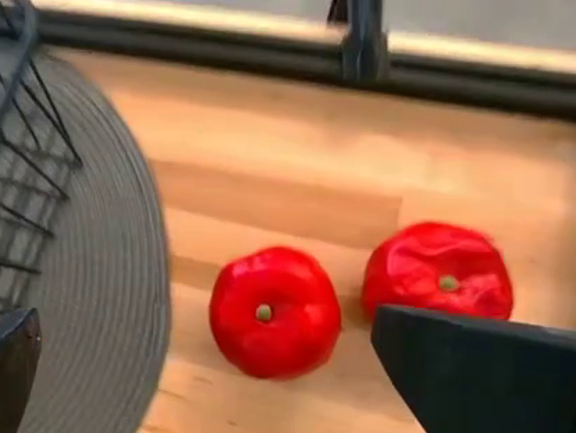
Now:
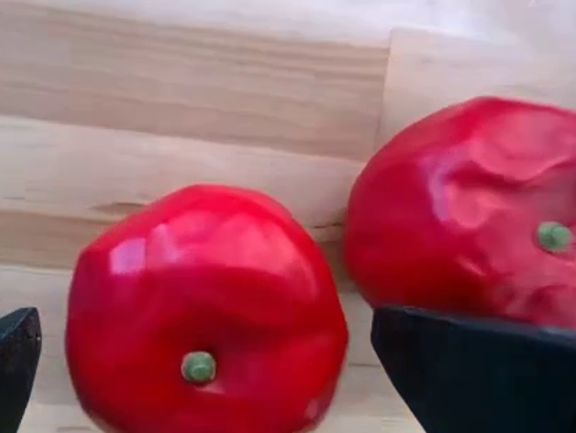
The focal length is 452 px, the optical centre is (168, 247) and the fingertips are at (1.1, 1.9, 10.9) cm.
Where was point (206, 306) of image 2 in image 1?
[271, 286]
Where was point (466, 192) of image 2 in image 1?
[403, 259]
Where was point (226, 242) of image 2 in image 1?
[283, 262]
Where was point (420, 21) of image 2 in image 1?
[422, 185]
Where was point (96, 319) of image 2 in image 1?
[222, 294]
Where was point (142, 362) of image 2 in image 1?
[242, 307]
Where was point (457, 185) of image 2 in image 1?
[399, 256]
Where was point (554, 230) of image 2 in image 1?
[448, 280]
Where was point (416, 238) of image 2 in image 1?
[380, 280]
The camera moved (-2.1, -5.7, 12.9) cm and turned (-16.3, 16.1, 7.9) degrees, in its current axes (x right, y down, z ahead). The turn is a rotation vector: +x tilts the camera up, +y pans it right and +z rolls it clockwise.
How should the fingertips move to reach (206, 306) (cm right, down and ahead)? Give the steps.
In image 1: (271, 286)
Lens distortion: small
With the camera's turn undone = (271, 286) rotated by (16.3, -16.1, -7.9) degrees = (138, 151)
Shift in y = 151 − 306 = -155 px
Pixels from centre = 151 − 247 = -96 px
Depth = (focal length × move down − pixels from centre × move ahead) ÷ shift = (452 × (-5.7) − (-96) × 12.9) ÷ (-155) = (-2576.4 − (-1238.4)) ÷ (-155) = -1338 ÷ (-155) = 8.6 cm
Right of the camera = (x − centre x) × depth ÷ focal length = (206 − 168) × 8.6 ÷ 452 = 0.7 cm
Down from the camera = (y − centre y) × depth ÷ focal length = (306 − 247) × 8.6 ÷ 452 = 1.1 cm
Offset = (right, down, depth) − fingertips = (0.7, 1.1, 8.6) − (1.1, 1.9, 10.9) = (-0.4, -0.8, -2.3) cm
Between the fingers? maybe
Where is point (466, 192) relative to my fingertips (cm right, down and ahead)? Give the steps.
In image 1: (403, 259)
Lens distortion: small
With the camera's turn undone = (403, 259) rotated by (16.3, -16.1, -7.9) degrees = (255, 110)
Shift in x = 255 − 466 = -211 px
Pixels from centre = 255 − 168 = 87 px
Depth = (focal length × move right − pixels from centre × move ahead) ÷ shift = (452 × (-2.1) − 87 × 12.9) ÷ (-211) = (-949.2 − 1122.3) ÷ (-211) = -2071.5 ÷ (-211) = 9.8 cm
Right of the camera = (x − centre x) × depth ÷ focal length = (466 − 168) × 9.8 ÷ 452 = 6.5 cm
Down from the camera = (y − centre y) × depth ÷ focal length = (192 − 247) × 9.8 ÷ 452 = -1.2 cm
Offset = (right, down, depth) − fingertips = (6.5, -1.2, 9.8) − (1.1, 1.9, 10.9) = (5.4, -3.1, -1.1) cm
Between the fingers? no
